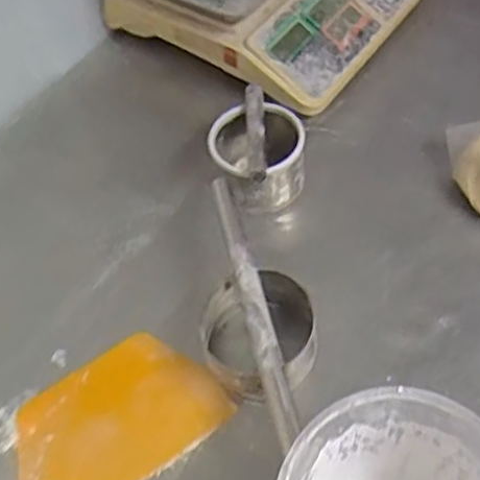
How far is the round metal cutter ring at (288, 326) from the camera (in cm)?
65.7
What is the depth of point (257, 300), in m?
0.62
